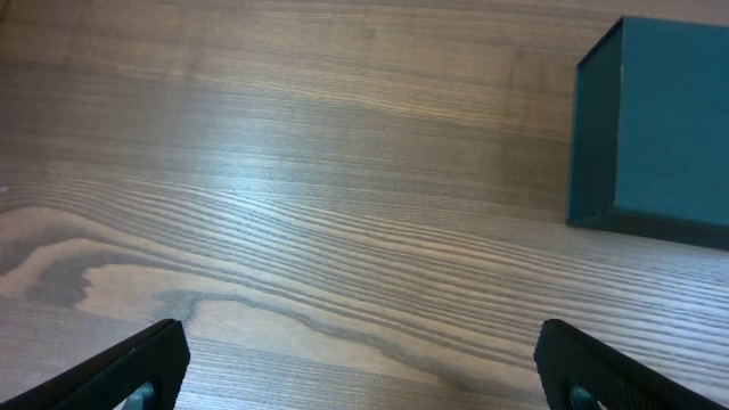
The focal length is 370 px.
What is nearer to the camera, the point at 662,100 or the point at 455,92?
the point at 662,100

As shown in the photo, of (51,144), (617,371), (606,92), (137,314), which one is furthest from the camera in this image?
(51,144)

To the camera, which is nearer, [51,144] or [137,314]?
[137,314]

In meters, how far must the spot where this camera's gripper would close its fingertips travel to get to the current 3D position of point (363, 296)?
0.282

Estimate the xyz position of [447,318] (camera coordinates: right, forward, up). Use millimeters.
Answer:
(81, 364, -110)

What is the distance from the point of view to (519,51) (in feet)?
1.362

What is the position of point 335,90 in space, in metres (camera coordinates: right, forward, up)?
(-0.033, 0.416, 0.131)

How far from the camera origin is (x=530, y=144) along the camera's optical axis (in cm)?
39.4

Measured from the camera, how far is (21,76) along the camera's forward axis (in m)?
0.439

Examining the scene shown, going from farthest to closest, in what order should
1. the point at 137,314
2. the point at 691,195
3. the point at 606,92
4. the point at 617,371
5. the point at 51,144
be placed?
the point at 51,144
the point at 137,314
the point at 606,92
the point at 691,195
the point at 617,371

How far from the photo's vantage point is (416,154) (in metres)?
0.398

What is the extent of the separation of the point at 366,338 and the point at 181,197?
24.7 cm

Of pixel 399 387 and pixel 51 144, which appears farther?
pixel 51 144

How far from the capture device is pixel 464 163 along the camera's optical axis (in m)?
0.393

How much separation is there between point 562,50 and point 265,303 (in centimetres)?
42.6

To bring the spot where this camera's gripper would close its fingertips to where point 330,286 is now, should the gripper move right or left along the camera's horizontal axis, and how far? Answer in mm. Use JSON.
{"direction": "left", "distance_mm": 34}

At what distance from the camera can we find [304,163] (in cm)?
40.1

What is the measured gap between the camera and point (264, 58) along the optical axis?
0.428 metres

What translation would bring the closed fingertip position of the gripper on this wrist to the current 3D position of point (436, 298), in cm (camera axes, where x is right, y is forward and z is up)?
(7.2, 27.3, -5.8)

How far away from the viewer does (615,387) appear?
0.067 metres

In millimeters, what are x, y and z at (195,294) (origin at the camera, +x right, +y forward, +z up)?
(-176, 381, -91)

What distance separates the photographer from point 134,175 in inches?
16.06

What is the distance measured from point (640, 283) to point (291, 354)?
35.3cm

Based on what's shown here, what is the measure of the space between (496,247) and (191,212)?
1.057 feet

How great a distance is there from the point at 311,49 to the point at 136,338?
40.8 centimetres

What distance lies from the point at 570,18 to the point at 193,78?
44.1cm

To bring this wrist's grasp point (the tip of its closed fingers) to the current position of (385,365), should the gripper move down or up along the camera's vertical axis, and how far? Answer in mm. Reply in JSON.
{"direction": "down", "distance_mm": 121}
